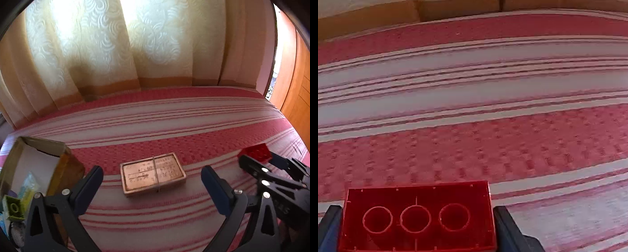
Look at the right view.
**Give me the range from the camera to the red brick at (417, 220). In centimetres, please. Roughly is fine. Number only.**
10

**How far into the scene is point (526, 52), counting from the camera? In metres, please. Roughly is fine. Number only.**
0.26

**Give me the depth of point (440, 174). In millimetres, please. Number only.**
160

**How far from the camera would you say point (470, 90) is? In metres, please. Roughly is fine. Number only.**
0.22

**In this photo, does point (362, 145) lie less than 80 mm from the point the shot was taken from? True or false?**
False.

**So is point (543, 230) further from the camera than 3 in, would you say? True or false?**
True.

